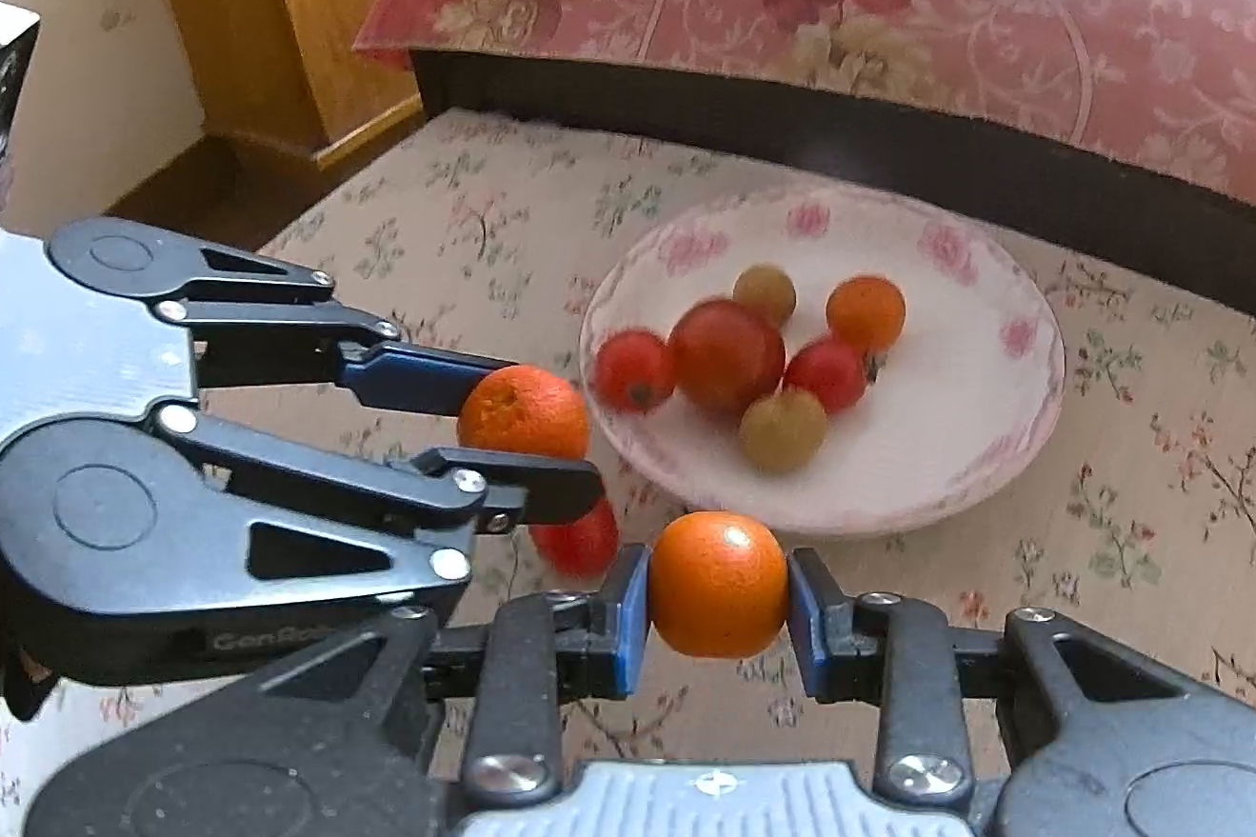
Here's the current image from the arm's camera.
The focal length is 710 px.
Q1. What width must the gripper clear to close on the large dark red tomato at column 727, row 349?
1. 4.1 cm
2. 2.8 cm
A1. 1

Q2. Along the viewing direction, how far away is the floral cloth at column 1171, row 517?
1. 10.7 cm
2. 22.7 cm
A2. 2

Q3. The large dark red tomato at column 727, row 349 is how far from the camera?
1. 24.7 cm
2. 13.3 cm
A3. 1

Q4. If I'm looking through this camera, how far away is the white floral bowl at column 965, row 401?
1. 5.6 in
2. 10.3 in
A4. 2

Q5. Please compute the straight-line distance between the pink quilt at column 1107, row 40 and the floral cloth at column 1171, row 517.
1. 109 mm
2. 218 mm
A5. 2

